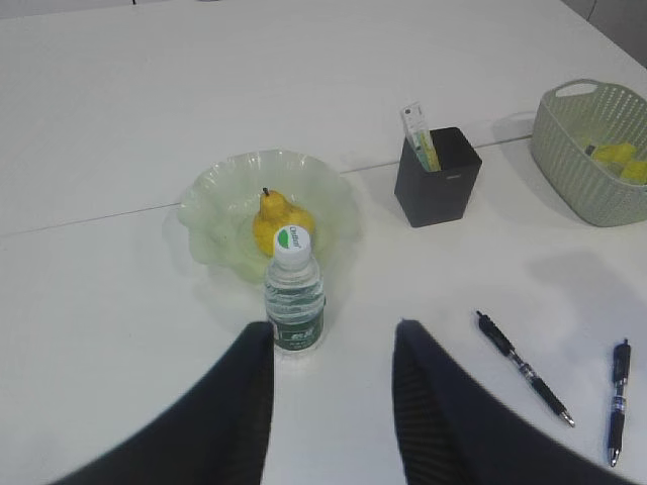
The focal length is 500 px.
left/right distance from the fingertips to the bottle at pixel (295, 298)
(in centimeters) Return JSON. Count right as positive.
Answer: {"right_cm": -3.0}
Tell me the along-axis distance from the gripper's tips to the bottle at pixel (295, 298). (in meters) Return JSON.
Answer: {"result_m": 0.293}
